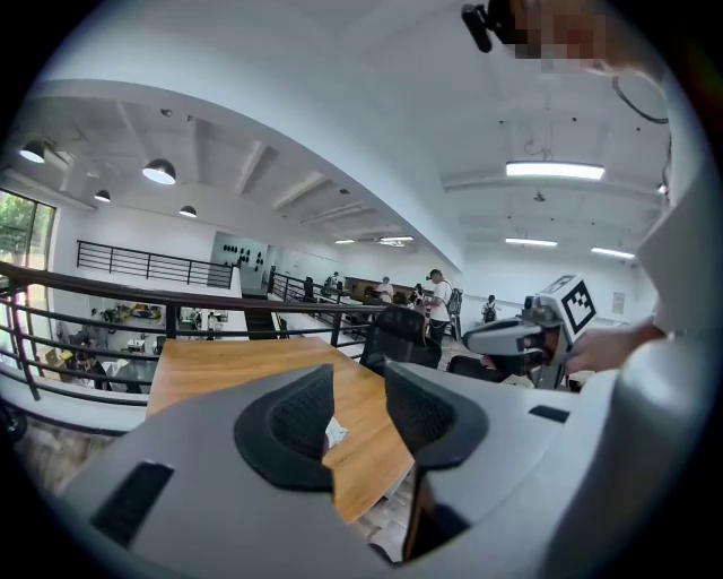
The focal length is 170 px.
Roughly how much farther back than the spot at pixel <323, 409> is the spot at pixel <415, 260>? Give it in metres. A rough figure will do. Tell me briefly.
5.54 m, approximately.
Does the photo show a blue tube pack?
no
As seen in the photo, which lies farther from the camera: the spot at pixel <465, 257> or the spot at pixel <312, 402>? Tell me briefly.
The spot at pixel <465, 257> lies farther out.
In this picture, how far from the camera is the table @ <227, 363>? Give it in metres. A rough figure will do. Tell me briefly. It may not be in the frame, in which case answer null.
The table @ <227, 363> sits about 0.62 m away.
